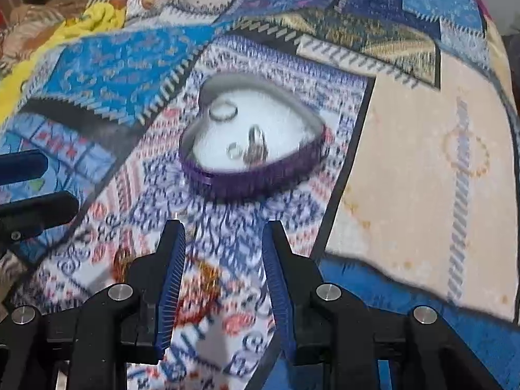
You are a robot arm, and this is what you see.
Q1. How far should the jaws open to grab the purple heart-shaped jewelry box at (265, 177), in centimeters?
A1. It's about 9.1 cm across.

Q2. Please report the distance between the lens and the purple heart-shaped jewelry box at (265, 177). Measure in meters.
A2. About 0.204 m.

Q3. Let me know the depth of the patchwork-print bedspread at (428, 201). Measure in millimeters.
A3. About 206 mm.

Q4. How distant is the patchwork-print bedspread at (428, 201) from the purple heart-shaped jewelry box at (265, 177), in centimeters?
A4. Just about 13.1 cm.

